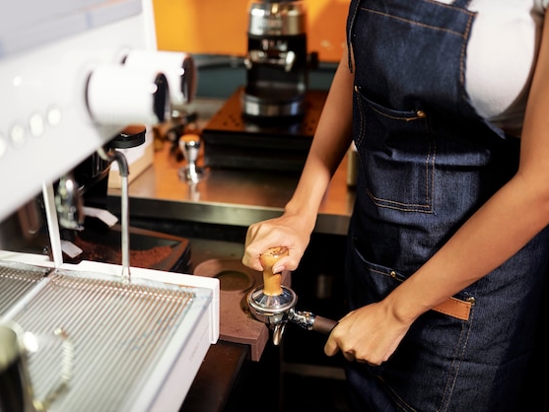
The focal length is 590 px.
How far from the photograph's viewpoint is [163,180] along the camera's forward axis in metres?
1.51

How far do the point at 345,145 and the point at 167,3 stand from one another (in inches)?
37.2

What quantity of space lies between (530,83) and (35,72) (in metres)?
0.62

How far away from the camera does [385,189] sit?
3.30 feet

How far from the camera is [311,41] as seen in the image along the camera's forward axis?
1.83m

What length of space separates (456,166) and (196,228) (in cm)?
72

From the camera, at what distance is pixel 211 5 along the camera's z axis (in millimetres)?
1835

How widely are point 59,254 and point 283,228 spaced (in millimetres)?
383

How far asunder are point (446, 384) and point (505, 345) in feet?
0.41

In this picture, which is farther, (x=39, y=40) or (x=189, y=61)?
(x=189, y=61)

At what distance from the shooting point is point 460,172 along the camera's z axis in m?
0.93

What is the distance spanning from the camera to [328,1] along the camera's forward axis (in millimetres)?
1762

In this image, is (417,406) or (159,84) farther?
(417,406)

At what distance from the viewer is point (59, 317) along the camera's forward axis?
75cm

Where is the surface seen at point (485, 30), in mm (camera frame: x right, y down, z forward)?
(288, -240, 807)

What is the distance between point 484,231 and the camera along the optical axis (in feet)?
2.71

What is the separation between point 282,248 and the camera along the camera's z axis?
1001 mm

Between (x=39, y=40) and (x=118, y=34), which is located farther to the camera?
(x=118, y=34)

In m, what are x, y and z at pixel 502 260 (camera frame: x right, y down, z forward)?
(0.33, 0.08, 0.85)

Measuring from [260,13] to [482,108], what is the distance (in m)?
0.77

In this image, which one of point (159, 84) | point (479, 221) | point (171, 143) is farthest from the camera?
point (171, 143)

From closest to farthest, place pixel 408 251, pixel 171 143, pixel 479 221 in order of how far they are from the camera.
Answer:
1. pixel 479 221
2. pixel 408 251
3. pixel 171 143

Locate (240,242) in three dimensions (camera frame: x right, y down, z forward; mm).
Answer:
(-80, 85, 1369)
